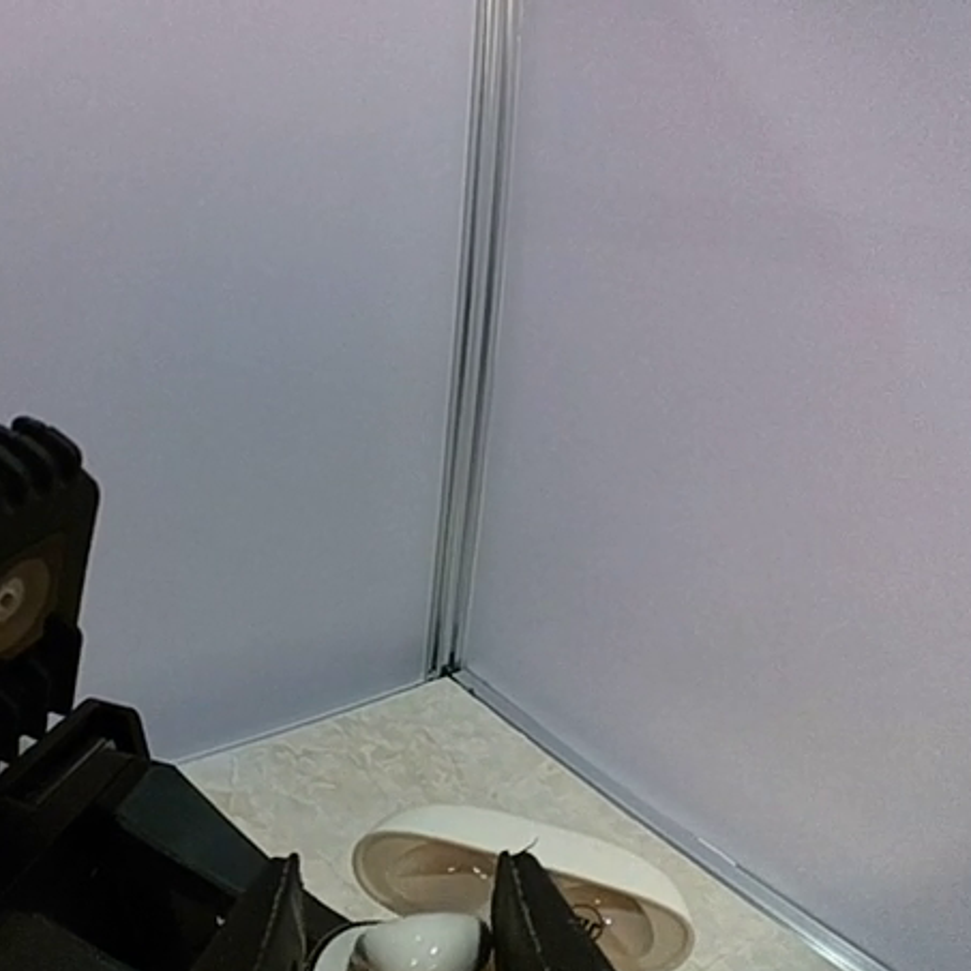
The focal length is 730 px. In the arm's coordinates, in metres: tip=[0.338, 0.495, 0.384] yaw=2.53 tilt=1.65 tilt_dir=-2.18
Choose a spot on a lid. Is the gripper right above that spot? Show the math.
Lid: at (425, 858)
Where the gripper would land: (395, 911)
Gap right in the picture ≈ 0.004 m
Gap up in the picture ≈ 0.008 m
Picture right, in the arm's axes = (cos(yaw), sin(yaw)) = (cos(2.53), sin(2.53)) = (-0.819, 0.574)
Picture up, in the arm's axes = (-sin(yaw), cos(yaw)) = (-0.574, -0.819)
Move = gap right × picture right + gap up × picture up = 0.004 × (-0.819, 0.574) + 0.008 × (-0.574, -0.819) = (-0.008, -0.004) m
Target = tip + move = (0.338, 0.495) + (-0.008, -0.004) = (0.330, 0.491) m
Length of the move = √((-0.008)² + (-0.004)²) = 0.009 m
Lined up (within 0.02 m)? 0.009 < 0.02, so yes
